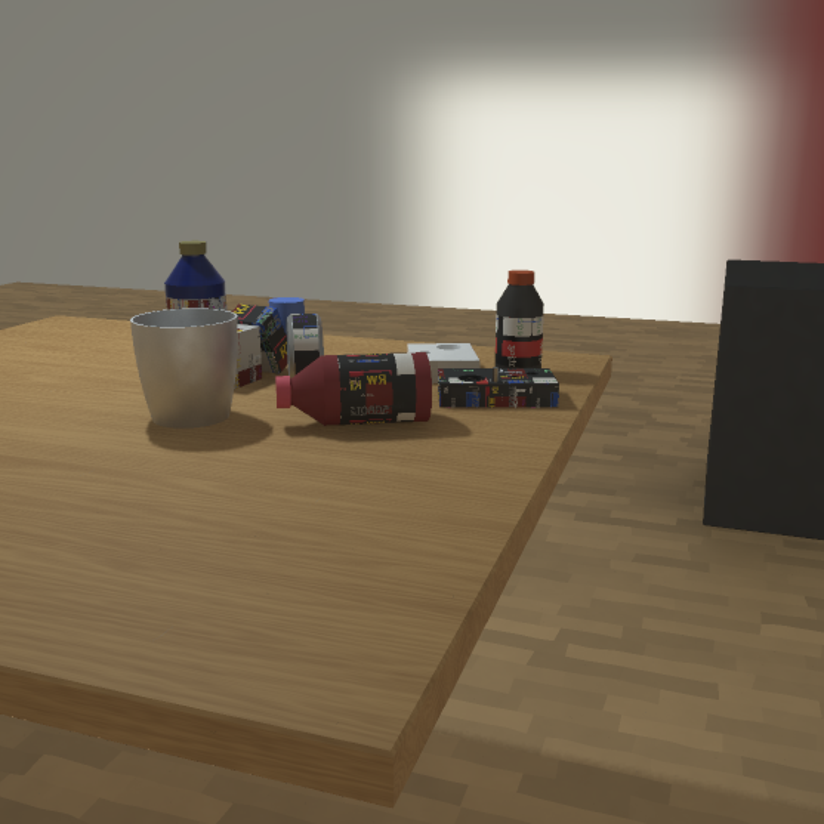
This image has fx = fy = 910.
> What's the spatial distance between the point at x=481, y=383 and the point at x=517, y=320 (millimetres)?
130
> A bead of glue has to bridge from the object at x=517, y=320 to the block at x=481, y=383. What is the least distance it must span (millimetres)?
47
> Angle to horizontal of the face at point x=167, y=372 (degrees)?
84
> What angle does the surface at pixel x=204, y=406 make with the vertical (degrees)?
12
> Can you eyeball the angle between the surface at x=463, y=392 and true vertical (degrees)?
0
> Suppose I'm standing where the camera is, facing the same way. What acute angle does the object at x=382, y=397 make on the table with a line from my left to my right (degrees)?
9
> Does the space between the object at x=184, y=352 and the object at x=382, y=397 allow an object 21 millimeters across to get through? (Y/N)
Y
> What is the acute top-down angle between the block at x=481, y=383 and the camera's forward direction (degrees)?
90
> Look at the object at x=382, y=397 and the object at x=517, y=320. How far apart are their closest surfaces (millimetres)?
161
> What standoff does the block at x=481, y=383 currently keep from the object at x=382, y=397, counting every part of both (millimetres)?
22
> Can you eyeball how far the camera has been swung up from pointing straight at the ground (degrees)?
74
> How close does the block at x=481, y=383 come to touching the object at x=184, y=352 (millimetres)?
201
